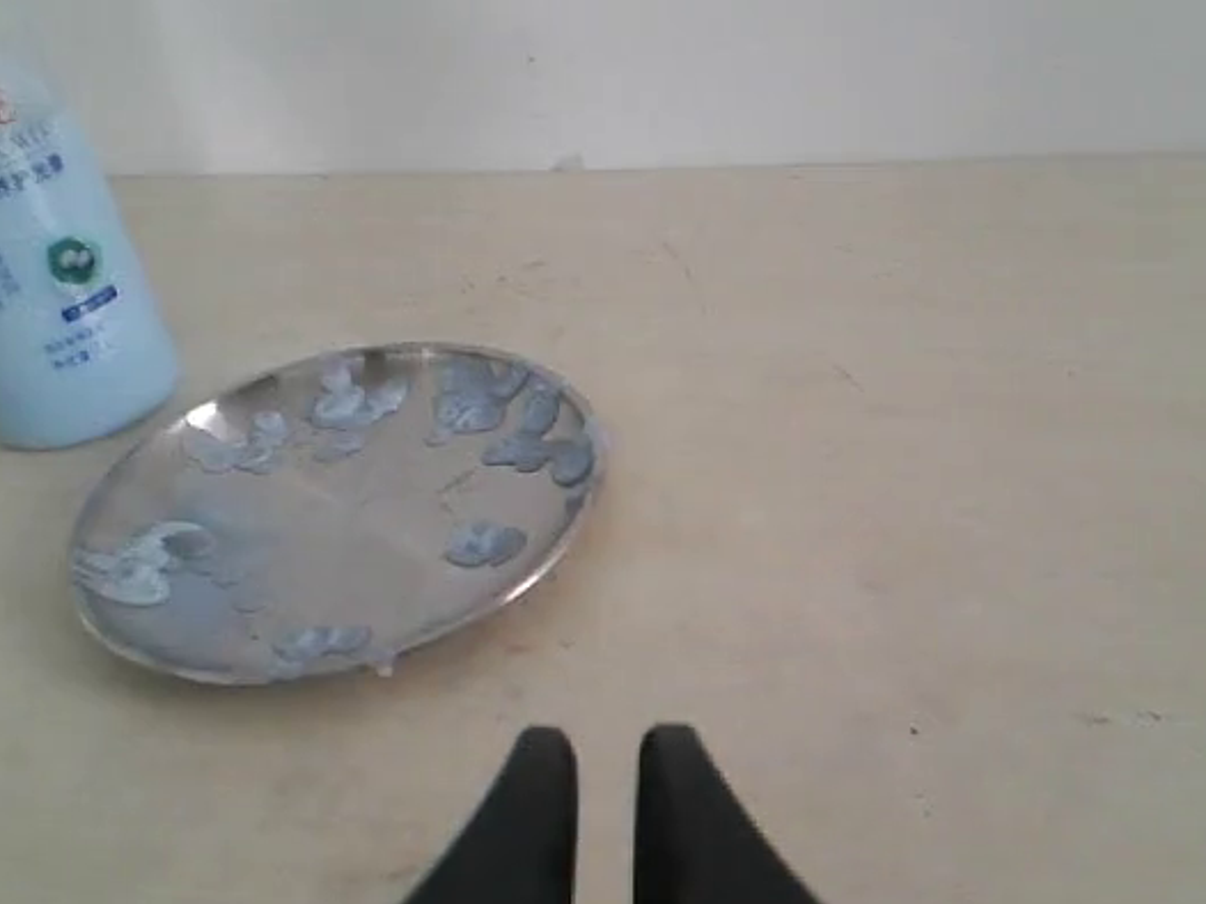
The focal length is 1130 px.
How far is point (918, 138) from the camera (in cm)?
63.7
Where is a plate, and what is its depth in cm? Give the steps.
Pixel: (338, 512)
Edge pixels: (72, 532), (594, 495)
Span in the image = sqrt((594 - 72)^2 + (532 - 495)^2) = 523 px
Physical span ≈ 20.0 cm
Depth = focal length * physical span / span in the image = 1130 * 20.0 / 523 = 43.2 cm
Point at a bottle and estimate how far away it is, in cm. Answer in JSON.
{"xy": [33, 251], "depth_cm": 46.5}
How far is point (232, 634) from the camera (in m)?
0.393
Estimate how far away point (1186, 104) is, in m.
0.588
